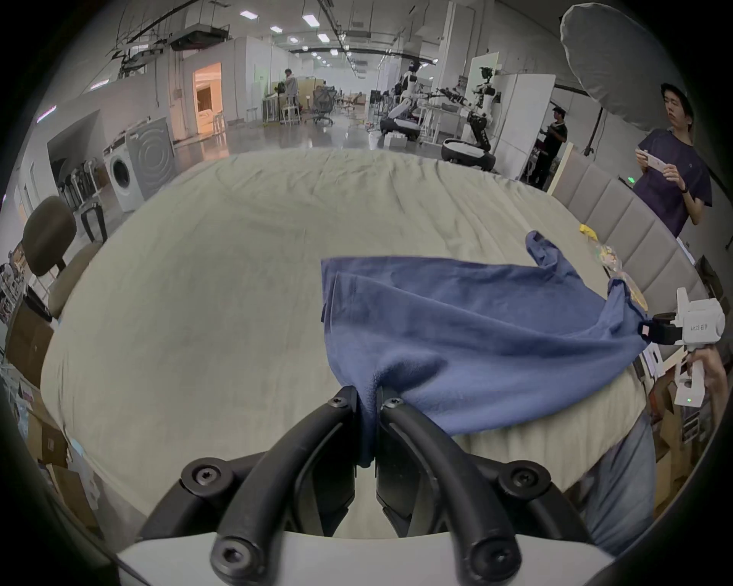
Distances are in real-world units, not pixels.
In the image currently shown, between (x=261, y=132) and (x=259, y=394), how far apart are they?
5.249 metres

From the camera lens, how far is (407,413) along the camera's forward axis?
0.078 meters

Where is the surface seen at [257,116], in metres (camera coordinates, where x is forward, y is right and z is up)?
(4.150, -3.014, 4.897)

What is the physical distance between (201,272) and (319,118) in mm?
5420

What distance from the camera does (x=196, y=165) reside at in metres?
0.683

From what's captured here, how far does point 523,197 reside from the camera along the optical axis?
0.725 m

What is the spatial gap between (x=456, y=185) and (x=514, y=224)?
0.786 feet

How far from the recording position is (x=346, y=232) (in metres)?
0.380

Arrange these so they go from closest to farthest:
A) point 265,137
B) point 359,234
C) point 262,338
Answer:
point 262,338
point 359,234
point 265,137

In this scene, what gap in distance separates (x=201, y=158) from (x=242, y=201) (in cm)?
381.7

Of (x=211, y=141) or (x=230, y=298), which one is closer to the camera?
(x=230, y=298)

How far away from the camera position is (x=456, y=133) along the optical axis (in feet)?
11.904

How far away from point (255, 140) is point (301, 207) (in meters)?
4.147

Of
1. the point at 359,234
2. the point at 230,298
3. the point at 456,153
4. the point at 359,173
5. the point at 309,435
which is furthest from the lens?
the point at 456,153

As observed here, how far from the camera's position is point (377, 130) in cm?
344.7

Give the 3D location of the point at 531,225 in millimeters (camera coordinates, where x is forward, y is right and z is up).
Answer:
(546, 531, 220)

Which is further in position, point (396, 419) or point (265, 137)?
point (265, 137)

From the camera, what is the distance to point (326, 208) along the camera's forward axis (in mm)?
431

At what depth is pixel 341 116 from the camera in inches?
169.53

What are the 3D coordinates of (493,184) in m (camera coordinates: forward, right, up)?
(0.728, 0.526, 0.452)

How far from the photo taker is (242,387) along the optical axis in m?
0.195

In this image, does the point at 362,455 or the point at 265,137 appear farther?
the point at 265,137

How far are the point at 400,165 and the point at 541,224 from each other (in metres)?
0.549
